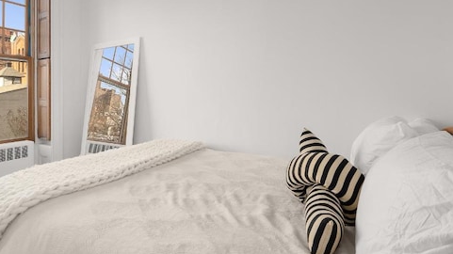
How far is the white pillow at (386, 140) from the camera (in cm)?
129.3
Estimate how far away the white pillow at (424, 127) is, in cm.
147.5
